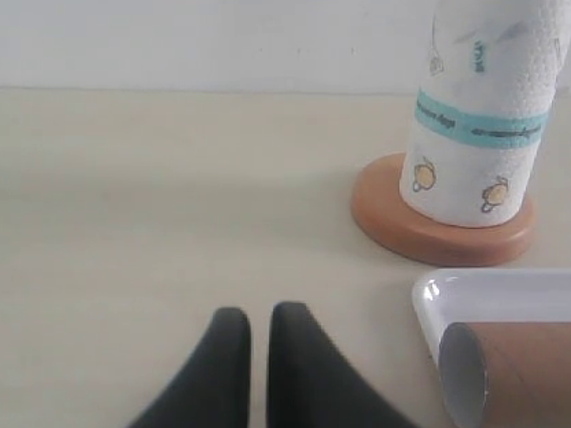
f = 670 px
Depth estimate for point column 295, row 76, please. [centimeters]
67.6 cm

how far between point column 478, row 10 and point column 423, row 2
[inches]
11.6 in

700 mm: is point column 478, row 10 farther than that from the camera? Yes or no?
no

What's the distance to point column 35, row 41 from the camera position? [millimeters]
634 mm

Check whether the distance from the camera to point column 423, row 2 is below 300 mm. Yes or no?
no

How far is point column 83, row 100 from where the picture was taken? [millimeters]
648 mm

